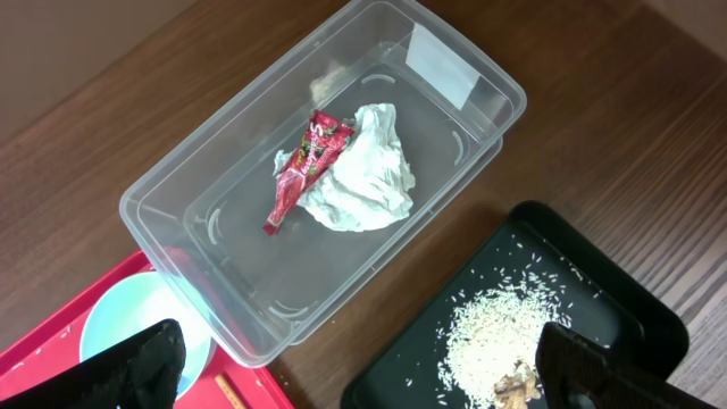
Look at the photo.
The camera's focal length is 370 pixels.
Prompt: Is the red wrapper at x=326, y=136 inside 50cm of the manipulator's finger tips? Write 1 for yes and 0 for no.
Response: 1

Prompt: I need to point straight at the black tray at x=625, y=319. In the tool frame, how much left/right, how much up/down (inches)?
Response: Right: 10.3in; down: 7.2in.

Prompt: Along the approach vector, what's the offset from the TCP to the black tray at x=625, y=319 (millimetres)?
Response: 211mm.

